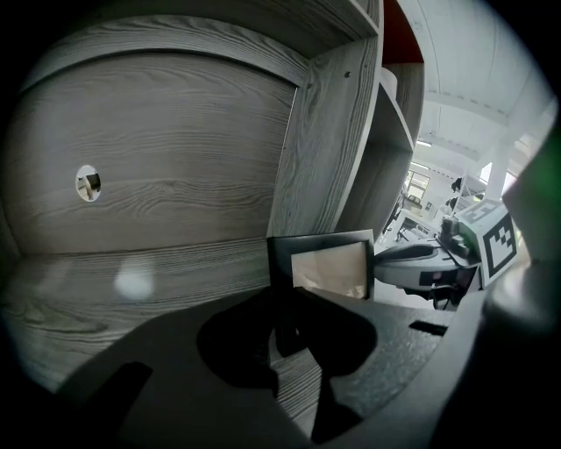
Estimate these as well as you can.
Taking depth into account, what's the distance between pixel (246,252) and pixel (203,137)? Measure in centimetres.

18.8 centimetres

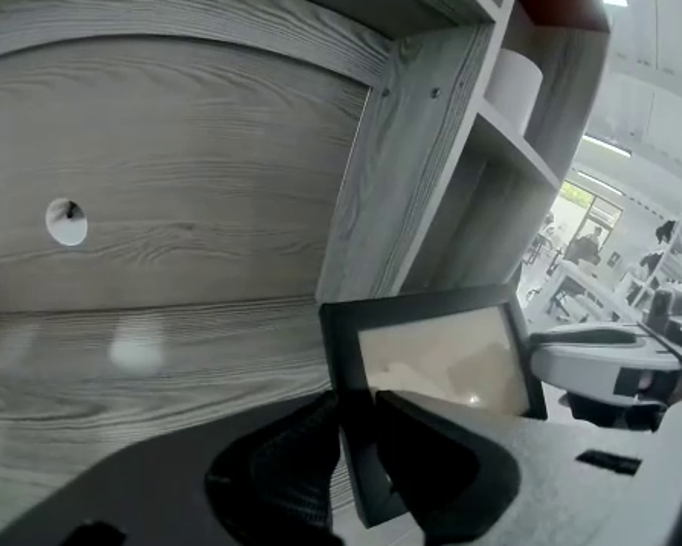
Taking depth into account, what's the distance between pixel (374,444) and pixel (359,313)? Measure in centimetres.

6.9 centimetres

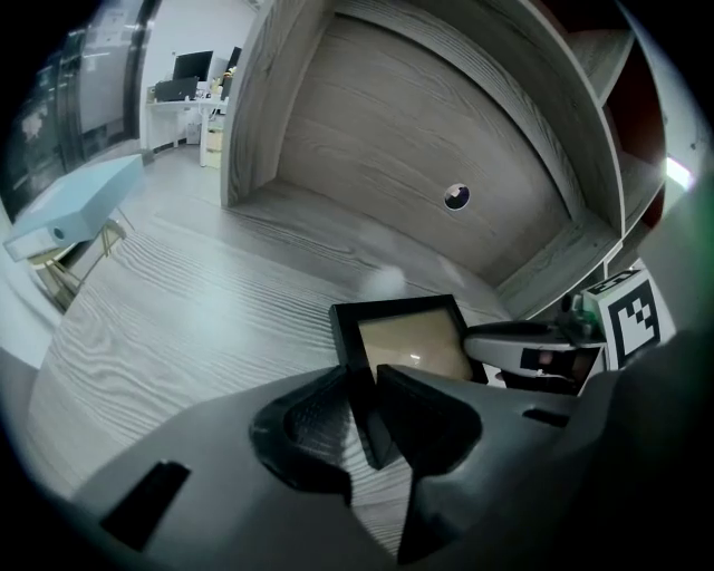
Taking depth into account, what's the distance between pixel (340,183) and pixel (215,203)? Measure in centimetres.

19.3 centimetres

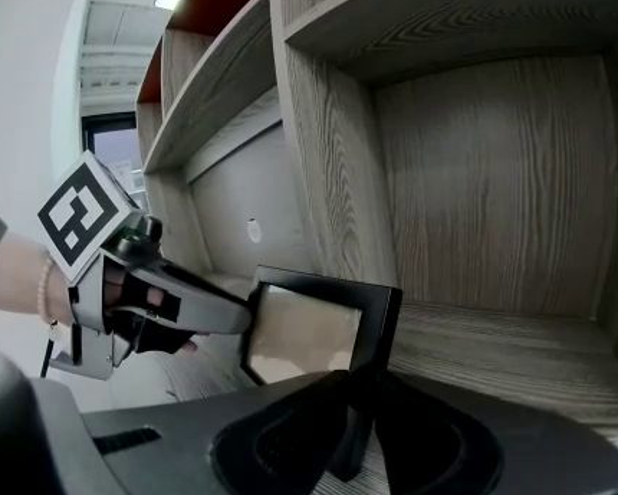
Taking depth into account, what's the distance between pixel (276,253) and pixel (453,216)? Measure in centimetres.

33.1 centimetres

